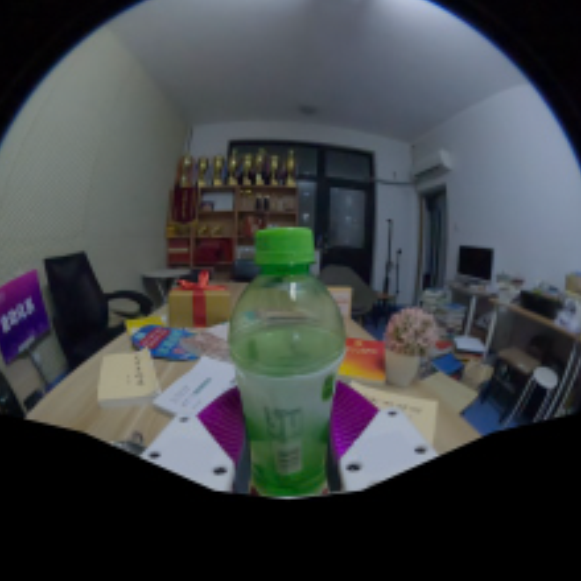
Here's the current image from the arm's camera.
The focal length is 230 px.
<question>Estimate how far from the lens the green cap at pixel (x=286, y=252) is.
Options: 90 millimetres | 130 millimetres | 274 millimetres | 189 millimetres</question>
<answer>90 millimetres</answer>
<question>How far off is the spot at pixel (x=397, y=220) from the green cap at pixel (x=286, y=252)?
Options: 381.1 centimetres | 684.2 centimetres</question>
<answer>381.1 centimetres</answer>
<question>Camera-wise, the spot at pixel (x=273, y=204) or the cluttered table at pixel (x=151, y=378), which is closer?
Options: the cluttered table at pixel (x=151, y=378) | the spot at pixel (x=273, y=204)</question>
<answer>the cluttered table at pixel (x=151, y=378)</answer>
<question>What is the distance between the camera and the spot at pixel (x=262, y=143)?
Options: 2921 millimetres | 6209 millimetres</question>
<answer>2921 millimetres</answer>
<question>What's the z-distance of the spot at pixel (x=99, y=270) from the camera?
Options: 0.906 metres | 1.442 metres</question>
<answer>1.442 metres</answer>
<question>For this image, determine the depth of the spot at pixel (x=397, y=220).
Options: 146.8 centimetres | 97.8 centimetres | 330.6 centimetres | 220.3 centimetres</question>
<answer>330.6 centimetres</answer>
